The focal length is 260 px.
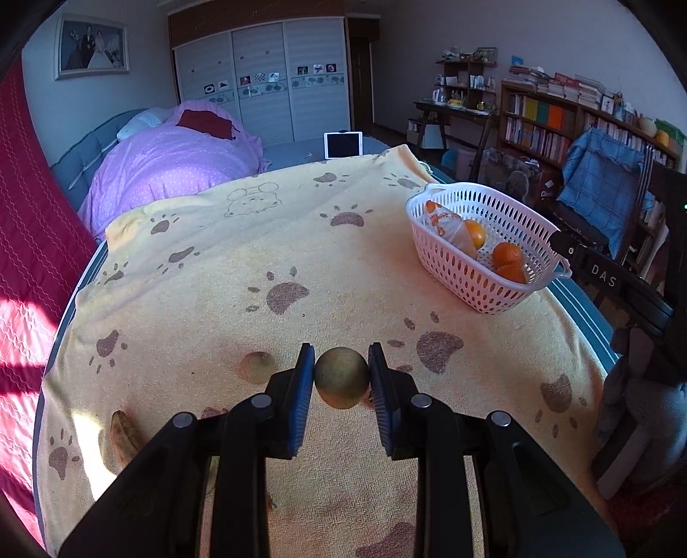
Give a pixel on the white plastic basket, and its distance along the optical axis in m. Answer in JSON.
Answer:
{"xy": [454, 265], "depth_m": 0.213}

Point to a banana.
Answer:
[123,432]

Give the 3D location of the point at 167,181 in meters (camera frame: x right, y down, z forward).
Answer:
(-0.668, -0.391, 0.804)

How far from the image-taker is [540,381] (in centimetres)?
17.7

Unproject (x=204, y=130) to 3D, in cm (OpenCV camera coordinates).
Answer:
(-89.0, -99.3, 134.1)

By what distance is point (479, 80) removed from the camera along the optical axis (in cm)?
176.6

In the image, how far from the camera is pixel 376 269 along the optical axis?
11.40 inches

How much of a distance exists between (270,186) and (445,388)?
17.12 inches

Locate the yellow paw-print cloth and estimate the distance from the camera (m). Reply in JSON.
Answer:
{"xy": [258, 265], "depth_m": 0.298}

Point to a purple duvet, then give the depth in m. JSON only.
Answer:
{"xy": [172, 172], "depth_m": 0.807}

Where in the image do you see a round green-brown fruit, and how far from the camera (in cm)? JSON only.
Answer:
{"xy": [342, 377], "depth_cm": 11.1}

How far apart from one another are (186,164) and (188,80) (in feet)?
10.054

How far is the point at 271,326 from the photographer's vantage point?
0.241m

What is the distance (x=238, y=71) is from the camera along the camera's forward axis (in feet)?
8.070

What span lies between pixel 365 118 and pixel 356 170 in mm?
5372

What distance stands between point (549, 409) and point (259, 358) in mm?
252

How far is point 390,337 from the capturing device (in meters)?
0.229

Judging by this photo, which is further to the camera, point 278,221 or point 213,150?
point 213,150

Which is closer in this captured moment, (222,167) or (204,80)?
(222,167)

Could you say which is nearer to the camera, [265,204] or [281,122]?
[265,204]

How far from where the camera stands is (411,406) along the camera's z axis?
78mm

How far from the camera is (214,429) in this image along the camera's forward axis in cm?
6.9
